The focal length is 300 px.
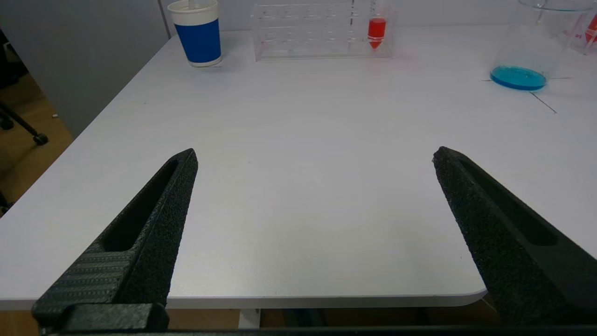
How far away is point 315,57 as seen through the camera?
546 millimetres

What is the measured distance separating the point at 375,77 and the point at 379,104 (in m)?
0.085

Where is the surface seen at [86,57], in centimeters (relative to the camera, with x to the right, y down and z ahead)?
(-57.3, -29.7, 81.6)

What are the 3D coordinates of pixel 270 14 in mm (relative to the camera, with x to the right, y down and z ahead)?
(-49, -298, 591)

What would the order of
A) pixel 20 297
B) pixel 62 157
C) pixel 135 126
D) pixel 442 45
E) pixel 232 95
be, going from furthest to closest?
1. pixel 442 45
2. pixel 232 95
3. pixel 135 126
4. pixel 62 157
5. pixel 20 297

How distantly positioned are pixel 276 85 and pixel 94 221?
0.305 m

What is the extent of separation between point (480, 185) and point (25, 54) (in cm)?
112.5

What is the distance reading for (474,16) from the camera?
2.132ft

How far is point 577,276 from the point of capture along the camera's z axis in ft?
0.212

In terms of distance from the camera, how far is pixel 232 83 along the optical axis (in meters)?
0.480

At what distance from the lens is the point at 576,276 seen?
64mm

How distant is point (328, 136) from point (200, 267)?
0.666 ft

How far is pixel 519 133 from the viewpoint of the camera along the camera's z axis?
351mm

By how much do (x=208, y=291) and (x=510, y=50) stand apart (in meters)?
0.498

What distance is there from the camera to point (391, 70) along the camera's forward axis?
1.621 feet

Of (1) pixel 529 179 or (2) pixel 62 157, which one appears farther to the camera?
(2) pixel 62 157

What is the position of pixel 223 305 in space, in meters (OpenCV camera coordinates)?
(-0.054, 0.104, 0.224)

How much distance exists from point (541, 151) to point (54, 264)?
1.578 feet

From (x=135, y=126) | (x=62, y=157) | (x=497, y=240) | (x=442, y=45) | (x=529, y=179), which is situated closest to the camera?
(x=497, y=240)

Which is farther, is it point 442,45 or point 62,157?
point 442,45

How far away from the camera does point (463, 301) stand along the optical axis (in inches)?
8.57

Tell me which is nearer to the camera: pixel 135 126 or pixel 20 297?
pixel 20 297

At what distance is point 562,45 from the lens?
39.2 cm
